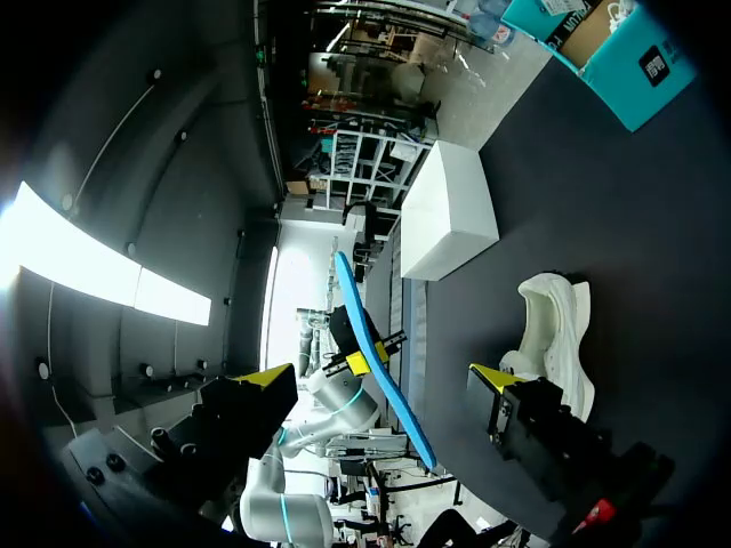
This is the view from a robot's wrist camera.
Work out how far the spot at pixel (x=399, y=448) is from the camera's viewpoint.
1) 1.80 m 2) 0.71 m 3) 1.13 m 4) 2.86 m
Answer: 1
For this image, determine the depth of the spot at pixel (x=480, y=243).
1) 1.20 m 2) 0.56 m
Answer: 2
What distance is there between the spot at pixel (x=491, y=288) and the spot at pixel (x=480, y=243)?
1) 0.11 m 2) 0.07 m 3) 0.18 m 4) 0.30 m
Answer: 1
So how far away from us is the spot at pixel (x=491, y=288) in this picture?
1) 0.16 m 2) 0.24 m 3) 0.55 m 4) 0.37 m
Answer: 3
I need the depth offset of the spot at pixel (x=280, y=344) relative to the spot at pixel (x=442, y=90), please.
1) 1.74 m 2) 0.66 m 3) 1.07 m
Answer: 1
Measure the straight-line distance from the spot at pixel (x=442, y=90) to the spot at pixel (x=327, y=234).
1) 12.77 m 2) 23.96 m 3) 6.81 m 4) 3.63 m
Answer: 4
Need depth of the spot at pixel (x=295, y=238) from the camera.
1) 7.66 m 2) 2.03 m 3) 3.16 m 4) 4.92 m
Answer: 4
